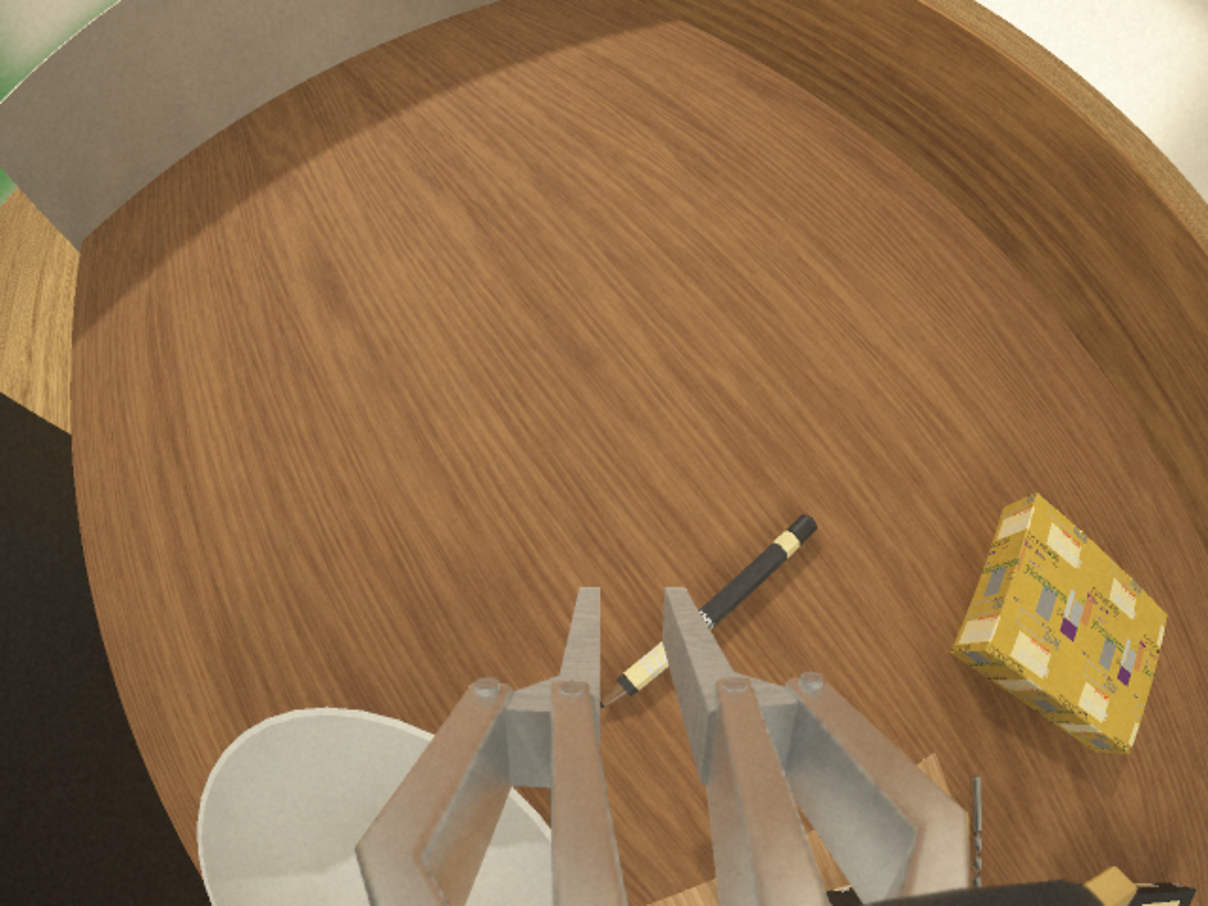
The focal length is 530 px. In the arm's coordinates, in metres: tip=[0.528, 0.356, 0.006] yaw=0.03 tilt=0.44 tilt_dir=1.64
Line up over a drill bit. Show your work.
Drill bit: pixel (976, 827)
Going straight down, the gripper lands at: (623, 625)
Error right in the image: about 0.187 m
Error up in the image: about -0.128 m
Image right, in the arm's axes = (cos(yaw), sin(yaw)) = (cos(0.03), sin(0.03)) = (1.000, 0.030)
Image up, in the arm's axes = (-sin(yaw), cos(yaw)) = (-0.030, 1.000)
Move = error right * image right + error up * image up = 0.187 * (1.000, 0.030) + (-0.128) * (-0.030, 1.000) = (0.191, -0.122) m
Goal = tip + move = (0.528, 0.356) + (0.191, -0.122) = (0.719, 0.234) m
Length of the move = sqrt(0.191^2 + (-0.122)^2) = 0.227 m
Already lined up (within 0.02 m)? 0.227 >= 0.02, so no
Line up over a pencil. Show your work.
Pencil: pixel (718, 606)
Going straight down, the gripper lands at: (623, 625)
Error right in the image: about 0.041 m
Error up in the image: about 0.008 m
Image right, in the arm's axes = (cos(yaw), sin(yaw)) = (cos(0.03), sin(0.03)) = (1.000, 0.030)
Image up, in the arm's axes = (-sin(yaw), cos(yaw)) = (-0.030, 1.000)
Move = error right * image right + error up * image up = 0.041 * (1.000, 0.030) + 0.008 * (-0.030, 1.000) = (0.041, 0.009) m
Goal = tip + move = (0.528, 0.356) + (0.041, 0.009) = (0.569, 0.365) m
Length of the move = sqrt(0.041^2 + 0.009^2) = 0.042 m
Already lined up (within 0.02 m)? 0.042 >= 0.02, so no
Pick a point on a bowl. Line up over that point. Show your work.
Bowl: pixel (323, 803)
Going straight down, the gripper lands at: (623, 625)
Error right in the image: about -0.142 m
Error up in the image: about -0.098 m
Image right, in the arm's axes = (cos(yaw), sin(yaw)) = (cos(0.03), sin(0.03)) = (1.000, 0.030)
Image up, in the arm's axes = (-sin(yaw), cos(yaw)) = (-0.030, 1.000)
Move = error right * image right + error up * image up = -0.142 * (1.000, 0.030) + (-0.098) * (-0.030, 1.000) = (-0.139, -0.102) m
Goal = tip + move = (0.528, 0.356) + (-0.139, -0.102) = (0.389, 0.254) m
Length of the move = sqrt((-0.139)^2 + (-0.102)^2) = 0.172 m
Already lined up (within 0.02 m)? 0.172 >= 0.02, so no
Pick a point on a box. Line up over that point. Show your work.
Box: pixel (1063, 627)
Going straight down, the gripper lands at: (623, 625)
Error right in the image: about 0.228 m
Error up in the image: about -0.025 m
Image right, in the arm's axes = (cos(yaw), sin(yaw)) = (cos(0.03), sin(0.03)) = (1.000, 0.030)
Image up, in the arm's axes = (-sin(yaw), cos(yaw)) = (-0.030, 1.000)
Move = error right * image right + error up * image up = 0.228 * (1.000, 0.030) + (-0.025) * (-0.030, 1.000) = (0.229, -0.018) m
Goal = tip + move = (0.528, 0.356) + (0.229, -0.018) = (0.757, 0.338) m
Length of the move = sqrt(0.229^2 + (-0.018)^2) = 0.230 m
Already lined up (within 0.02 m)? 0.230 >= 0.02, so no
